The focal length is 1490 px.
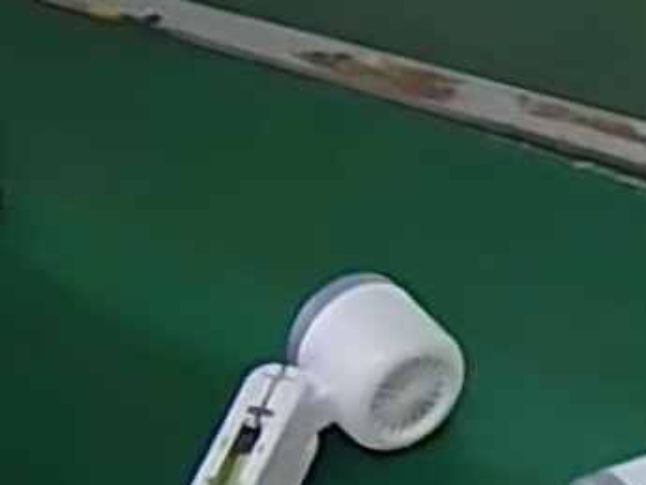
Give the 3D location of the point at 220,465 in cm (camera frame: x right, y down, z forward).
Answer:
(-4.0, 8.6, 57.9)

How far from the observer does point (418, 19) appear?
37.58 inches

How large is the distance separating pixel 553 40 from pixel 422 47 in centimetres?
7.9

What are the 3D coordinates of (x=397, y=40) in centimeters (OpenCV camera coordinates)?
(4.6, -12.5, 92.3)

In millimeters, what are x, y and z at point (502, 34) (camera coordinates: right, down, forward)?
(111, -129, 925)

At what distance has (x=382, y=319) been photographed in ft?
2.021

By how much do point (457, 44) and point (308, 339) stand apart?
0.348 metres

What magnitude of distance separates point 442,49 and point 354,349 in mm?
348

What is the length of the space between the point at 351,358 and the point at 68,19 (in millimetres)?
453

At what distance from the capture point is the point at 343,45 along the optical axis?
0.913 m

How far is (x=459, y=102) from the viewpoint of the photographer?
2.729 feet

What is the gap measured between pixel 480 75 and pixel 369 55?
2.81 inches

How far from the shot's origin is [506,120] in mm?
813

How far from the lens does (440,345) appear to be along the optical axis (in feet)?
2.029

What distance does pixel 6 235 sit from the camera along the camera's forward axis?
78.9 cm

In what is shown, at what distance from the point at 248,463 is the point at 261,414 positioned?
0.029m

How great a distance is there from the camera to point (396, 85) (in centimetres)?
85.7

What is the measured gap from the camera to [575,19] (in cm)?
92.3
